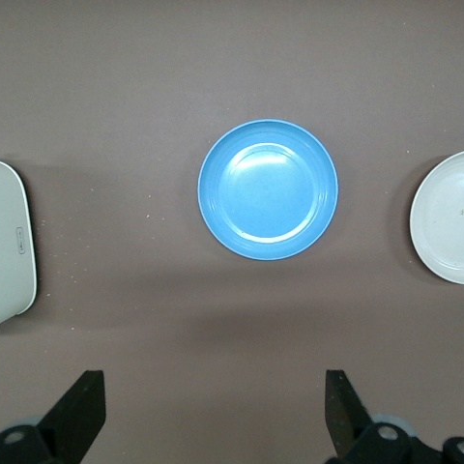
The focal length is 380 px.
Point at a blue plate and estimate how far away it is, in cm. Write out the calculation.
Position in the image: (268, 181)
Opposite edges: (198, 189), (337, 189)
Size in the image = 337 - 198 = 139 px
Physical size ≈ 19.8 cm
Distance from the camera = focal length · physical size / size in the image = 380 · 19.8 / 139 = 54.1 cm
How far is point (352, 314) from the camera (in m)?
0.578
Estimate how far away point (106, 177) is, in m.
0.550
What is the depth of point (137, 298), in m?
0.575
